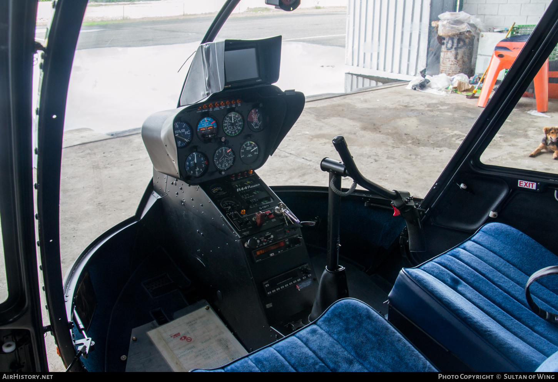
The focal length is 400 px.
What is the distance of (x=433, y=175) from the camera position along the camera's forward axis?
411cm

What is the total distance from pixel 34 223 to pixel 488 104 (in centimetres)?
183

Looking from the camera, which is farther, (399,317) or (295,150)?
(295,150)

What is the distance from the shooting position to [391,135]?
203 inches

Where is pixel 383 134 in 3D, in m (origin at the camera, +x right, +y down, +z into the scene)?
(1.36, -0.74, 5.22)

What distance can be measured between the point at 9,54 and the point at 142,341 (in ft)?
4.73

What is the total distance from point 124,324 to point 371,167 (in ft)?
10.2

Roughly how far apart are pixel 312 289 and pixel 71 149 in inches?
162

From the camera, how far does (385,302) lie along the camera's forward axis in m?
2.00

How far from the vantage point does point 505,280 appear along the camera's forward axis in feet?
4.66

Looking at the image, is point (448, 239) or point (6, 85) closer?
point (6, 85)

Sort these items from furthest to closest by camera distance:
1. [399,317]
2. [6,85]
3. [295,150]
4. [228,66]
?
[295,150] > [228,66] > [399,317] > [6,85]

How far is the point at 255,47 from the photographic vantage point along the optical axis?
1.85 m

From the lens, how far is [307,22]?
16.9m

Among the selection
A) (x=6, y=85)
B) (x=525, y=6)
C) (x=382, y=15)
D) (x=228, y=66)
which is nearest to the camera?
(x=6, y=85)

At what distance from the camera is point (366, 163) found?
4.45 meters

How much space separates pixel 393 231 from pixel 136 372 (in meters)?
1.40

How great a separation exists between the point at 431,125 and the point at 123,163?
3906 millimetres

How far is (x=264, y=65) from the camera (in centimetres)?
188

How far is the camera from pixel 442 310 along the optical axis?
48.0 inches

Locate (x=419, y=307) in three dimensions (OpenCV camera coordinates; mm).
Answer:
(444, 368, 1271)

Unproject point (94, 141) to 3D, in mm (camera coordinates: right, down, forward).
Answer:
(-2370, -633, 5160)

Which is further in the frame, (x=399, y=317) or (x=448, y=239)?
(x=448, y=239)
